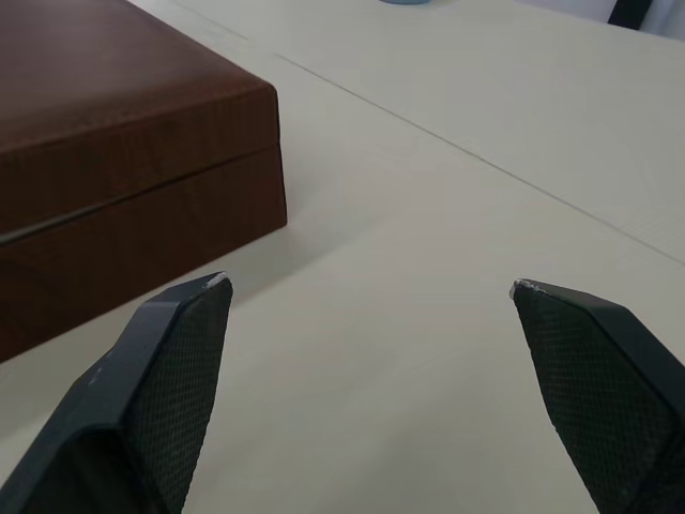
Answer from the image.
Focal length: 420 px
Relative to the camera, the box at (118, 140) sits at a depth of 14.6 centimeters.
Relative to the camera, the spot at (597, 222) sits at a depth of 23.2 centimeters.
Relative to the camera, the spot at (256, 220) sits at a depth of 21.2 centimeters.
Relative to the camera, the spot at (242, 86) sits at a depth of 17.1 centimeters.
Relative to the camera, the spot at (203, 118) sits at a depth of 16.3 centimeters.
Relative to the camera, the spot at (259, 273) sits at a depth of 20.1 centimeters.
